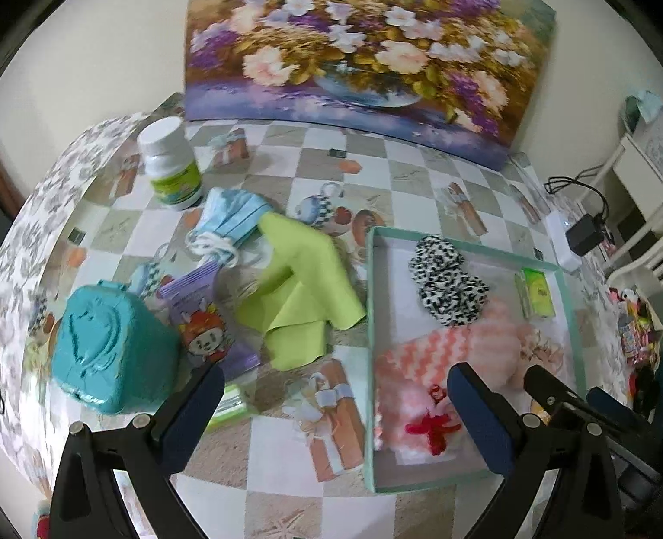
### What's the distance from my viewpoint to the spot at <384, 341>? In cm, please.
It's about 22.7 cm away.

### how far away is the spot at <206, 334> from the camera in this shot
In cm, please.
The camera is 19.4 cm from the spot at <206, 334>.

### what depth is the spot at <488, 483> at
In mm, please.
163 mm from the camera.

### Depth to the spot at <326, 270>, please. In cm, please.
It's about 24.5 cm away.

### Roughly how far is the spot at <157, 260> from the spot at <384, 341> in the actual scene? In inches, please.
Roughly 9.7 in in a straight line.

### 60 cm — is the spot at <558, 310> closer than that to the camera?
yes

